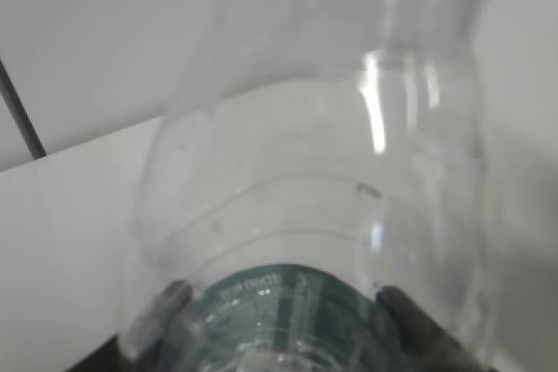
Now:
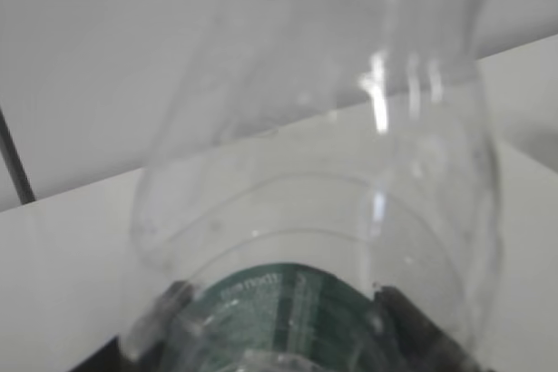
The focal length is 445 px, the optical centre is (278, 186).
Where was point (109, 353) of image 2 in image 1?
on the gripper
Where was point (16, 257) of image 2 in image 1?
[32, 208]
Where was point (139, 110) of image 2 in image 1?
[138, 63]
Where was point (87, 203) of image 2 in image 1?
[94, 156]
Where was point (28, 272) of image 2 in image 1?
[44, 222]
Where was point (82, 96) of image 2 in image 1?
[81, 51]
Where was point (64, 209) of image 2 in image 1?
[73, 161]
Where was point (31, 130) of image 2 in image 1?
[35, 86]
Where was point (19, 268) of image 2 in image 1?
[35, 218]
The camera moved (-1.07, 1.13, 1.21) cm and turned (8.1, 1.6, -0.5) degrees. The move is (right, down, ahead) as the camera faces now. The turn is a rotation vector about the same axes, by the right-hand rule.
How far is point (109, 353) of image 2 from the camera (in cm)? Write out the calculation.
In image 1: it moves with the camera, so can't triangulate
Estimated depth ~ 8.2 cm
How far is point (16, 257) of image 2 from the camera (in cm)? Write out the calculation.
In image 1: (32, 208)
Lens distortion: small
Without the rotation = (32, 208) rotated by (-8.1, -1.6, 0.5) degrees = (11, 271)
Shift in y = 271 - 257 = 14 px
Pixels from centre = 271 - 186 = 85 px
Depth = (focal length * move down - pixels from centre * move ahead) / shift = (445 * 1.13 - 85 * 1.21) / 14 = (502.85 - 102.85) / 14 = 400 / 14 = 28.6 cm
